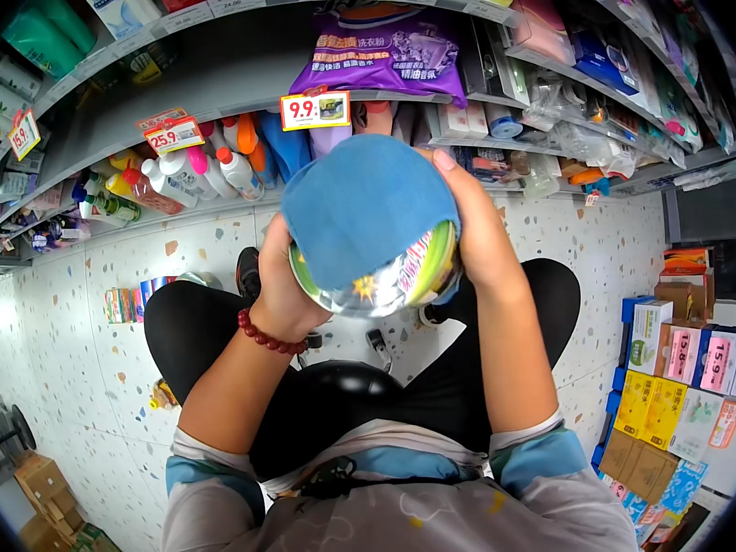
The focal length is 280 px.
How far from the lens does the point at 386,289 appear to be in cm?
19.4

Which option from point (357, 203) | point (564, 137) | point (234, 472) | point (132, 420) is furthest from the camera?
point (132, 420)

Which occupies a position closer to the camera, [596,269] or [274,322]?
[274,322]

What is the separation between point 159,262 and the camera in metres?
0.724

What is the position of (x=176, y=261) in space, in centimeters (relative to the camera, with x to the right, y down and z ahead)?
(-59.3, -4.5, 73.1)

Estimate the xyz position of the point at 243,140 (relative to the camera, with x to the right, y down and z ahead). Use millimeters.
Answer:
(-232, -254, 451)

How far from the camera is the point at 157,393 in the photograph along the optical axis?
1.939 feet

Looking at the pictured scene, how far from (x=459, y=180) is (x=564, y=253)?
1.032 meters

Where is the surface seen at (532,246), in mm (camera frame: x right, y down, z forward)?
(597, -106, 900)

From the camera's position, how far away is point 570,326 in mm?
349

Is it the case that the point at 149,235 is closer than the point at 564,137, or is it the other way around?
the point at 564,137

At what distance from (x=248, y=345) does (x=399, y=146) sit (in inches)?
8.52

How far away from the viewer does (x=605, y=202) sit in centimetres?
95.1

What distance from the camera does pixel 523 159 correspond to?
2.295 feet

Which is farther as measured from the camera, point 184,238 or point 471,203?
point 184,238

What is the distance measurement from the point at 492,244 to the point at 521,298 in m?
0.069

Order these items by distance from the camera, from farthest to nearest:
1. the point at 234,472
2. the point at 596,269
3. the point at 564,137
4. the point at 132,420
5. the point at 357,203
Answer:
the point at 596,269 > the point at 132,420 > the point at 564,137 > the point at 234,472 > the point at 357,203

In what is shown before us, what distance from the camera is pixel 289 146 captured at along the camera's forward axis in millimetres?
519

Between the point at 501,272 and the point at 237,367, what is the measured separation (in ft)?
0.830

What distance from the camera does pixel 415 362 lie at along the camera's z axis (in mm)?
843

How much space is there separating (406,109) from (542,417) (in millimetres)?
774

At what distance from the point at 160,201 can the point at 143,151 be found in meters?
0.143

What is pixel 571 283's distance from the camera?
0.351 metres
